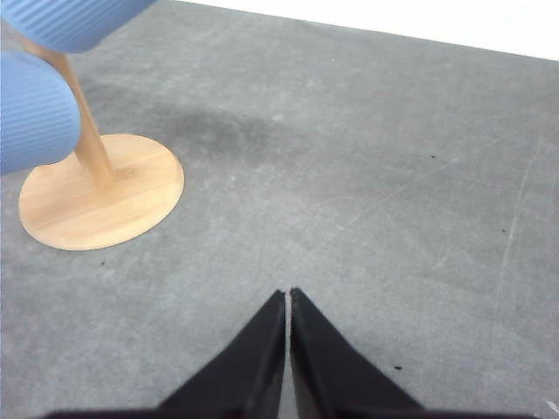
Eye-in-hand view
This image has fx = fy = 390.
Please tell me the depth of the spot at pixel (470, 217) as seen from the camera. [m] Looks like 0.378 metres.
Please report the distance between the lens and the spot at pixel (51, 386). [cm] I'd estimate 26.8 centimetres.
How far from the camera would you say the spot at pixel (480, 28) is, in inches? Around 23.4 inches.
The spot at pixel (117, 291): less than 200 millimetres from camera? no
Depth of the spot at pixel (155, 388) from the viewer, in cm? 26.9 centimetres from the camera.
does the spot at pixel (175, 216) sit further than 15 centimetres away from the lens yes
